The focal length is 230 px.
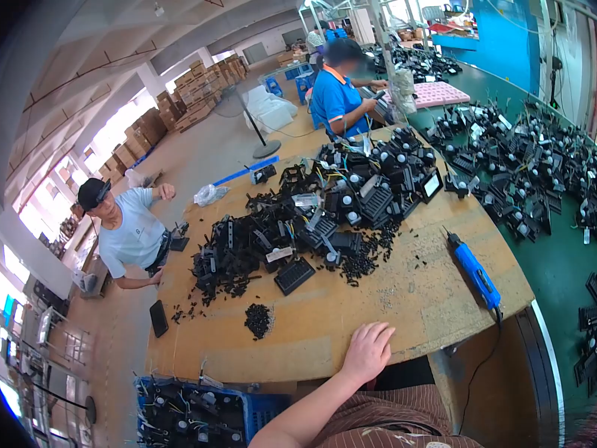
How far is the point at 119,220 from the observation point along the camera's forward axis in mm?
972

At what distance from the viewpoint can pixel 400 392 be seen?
1.605ft

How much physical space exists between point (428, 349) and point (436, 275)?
19.0 centimetres

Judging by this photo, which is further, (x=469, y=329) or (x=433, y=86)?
(x=433, y=86)

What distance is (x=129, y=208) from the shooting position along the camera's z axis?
3.390 feet

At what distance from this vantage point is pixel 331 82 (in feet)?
3.662

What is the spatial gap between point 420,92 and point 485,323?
4.601 feet

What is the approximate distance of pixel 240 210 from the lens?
960 millimetres

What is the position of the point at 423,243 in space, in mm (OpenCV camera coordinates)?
(339, 54, 562)

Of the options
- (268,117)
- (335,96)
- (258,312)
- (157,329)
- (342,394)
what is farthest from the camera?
(268,117)

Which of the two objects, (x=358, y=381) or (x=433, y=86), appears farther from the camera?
(x=433, y=86)

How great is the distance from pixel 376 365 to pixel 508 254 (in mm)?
467

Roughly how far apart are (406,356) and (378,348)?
81 millimetres

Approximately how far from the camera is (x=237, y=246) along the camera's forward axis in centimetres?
76.1

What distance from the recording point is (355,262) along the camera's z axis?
60.4 centimetres

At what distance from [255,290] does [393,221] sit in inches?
18.11

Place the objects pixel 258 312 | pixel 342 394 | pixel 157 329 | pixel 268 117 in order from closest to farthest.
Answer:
1. pixel 342 394
2. pixel 258 312
3. pixel 157 329
4. pixel 268 117

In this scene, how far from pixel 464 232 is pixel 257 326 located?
2.084ft

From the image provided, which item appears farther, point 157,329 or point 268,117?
point 268,117

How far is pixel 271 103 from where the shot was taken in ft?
11.545

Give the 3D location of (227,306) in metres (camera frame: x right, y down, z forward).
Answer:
(-0.224, 0.256, 0.664)

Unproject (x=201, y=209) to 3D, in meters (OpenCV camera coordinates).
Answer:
(-0.492, -0.076, 1.093)

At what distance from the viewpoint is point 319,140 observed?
3057 mm
